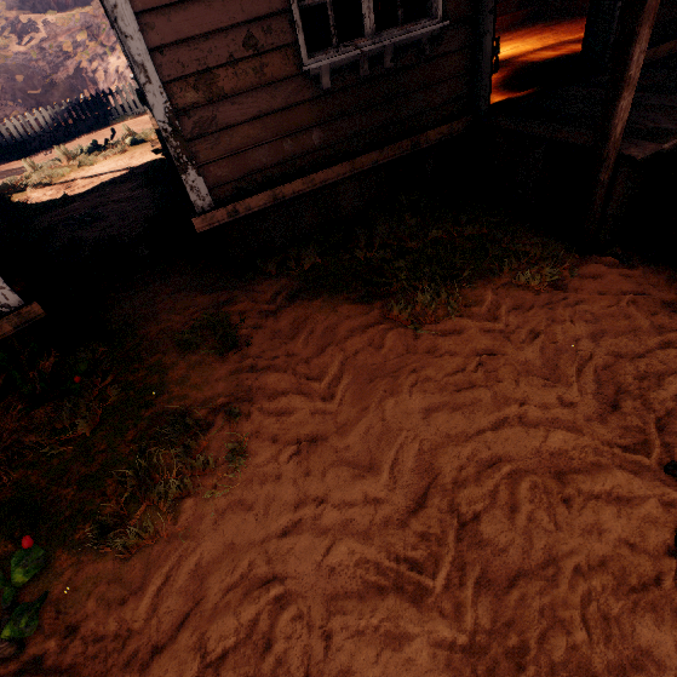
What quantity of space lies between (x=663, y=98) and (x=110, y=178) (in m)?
9.53

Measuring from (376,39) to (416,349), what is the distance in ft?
9.28

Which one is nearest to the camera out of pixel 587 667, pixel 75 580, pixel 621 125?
pixel 587 667

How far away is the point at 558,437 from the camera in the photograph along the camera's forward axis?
229 centimetres

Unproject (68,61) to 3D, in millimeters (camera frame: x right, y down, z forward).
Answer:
(-12187, -12449, 17383)

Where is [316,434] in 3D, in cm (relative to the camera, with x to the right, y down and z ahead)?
(-15, 64, 254)

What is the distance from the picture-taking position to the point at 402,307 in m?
3.23

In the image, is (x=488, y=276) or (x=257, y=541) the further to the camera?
(x=488, y=276)

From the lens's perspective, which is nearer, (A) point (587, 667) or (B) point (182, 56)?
(A) point (587, 667)

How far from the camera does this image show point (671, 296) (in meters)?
3.14

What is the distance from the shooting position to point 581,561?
1.88 metres

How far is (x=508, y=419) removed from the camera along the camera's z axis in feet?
8.01

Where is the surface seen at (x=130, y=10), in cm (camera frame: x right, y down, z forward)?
(-149, -234, 279)

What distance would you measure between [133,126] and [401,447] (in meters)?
15.5

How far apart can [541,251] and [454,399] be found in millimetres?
1890

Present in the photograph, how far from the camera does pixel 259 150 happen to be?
368cm

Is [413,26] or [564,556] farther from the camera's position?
[413,26]

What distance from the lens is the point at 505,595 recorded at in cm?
182

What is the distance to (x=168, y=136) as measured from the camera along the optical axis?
10.8 ft

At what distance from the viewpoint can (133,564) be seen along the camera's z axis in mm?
2094

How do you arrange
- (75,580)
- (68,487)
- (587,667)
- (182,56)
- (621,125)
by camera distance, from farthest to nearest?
(182,56), (621,125), (68,487), (75,580), (587,667)

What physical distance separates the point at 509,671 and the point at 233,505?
5.08ft

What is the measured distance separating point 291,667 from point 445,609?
749mm
